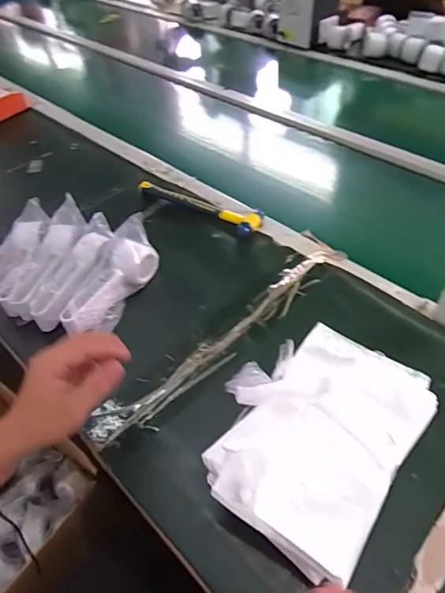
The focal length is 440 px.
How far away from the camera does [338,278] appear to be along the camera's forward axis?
1.982 feet

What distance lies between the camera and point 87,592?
66.9 cm

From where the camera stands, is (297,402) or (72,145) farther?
(72,145)

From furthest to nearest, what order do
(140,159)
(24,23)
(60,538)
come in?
(24,23)
(140,159)
(60,538)

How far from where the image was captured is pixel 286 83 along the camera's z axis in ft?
4.66

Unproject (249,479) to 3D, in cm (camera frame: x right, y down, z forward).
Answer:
(2.5, 16.6, 39.8)

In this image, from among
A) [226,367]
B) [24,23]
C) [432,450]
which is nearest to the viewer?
[432,450]

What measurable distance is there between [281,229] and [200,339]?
0.816 ft

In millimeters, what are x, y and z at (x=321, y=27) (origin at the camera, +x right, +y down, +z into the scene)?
(284, -771, 1255)

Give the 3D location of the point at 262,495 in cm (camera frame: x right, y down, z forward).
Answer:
(3.6, 17.8, 39.1)

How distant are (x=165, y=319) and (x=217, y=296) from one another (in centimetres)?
8.4

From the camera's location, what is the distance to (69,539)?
28.04 inches

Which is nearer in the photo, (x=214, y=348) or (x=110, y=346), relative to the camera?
(x=110, y=346)

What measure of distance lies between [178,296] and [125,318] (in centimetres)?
8.2

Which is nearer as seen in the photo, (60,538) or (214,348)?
(214,348)

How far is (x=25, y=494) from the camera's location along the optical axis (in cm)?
96.7

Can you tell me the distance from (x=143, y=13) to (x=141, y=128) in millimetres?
427

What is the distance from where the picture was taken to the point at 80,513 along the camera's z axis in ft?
2.40

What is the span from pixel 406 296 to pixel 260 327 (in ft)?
0.70

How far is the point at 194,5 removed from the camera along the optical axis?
1473 millimetres

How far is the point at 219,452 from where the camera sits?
0.42m

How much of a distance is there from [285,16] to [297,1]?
56 mm

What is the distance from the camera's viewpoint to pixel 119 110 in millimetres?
1614
